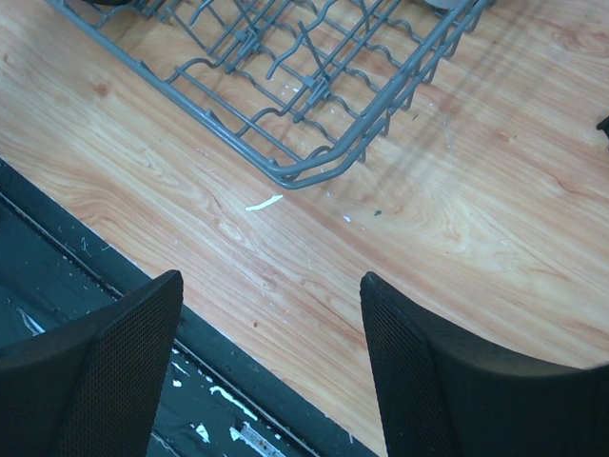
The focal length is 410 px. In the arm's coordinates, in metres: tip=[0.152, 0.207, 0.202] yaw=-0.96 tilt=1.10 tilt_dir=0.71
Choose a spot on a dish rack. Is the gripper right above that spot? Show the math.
Dish rack: at (356, 56)
Spot straight below the gripper: (324, 301)
Gap right in the picture: about 0.031 m
Gap up in the picture: about 0.212 m
Picture right, in the arm's axes = (cos(yaw), sin(yaw)) = (cos(-0.96), sin(-0.96)) = (0.574, -0.819)
Picture up, in the arm's axes = (-sin(yaw), cos(yaw)) = (0.819, 0.574)
Move = gap right * picture right + gap up * picture up = 0.031 * (0.574, -0.819) + 0.212 * (0.819, 0.574) = (0.191, 0.096) m
Goal = tip + move = (0.152, 0.207) + (0.191, 0.096) = (0.343, 0.303) m
Distance to move = sqrt(0.191^2 + 0.096^2) = 0.214 m
Lined up (within 0.02 m)? 0.214 >= 0.02, so no
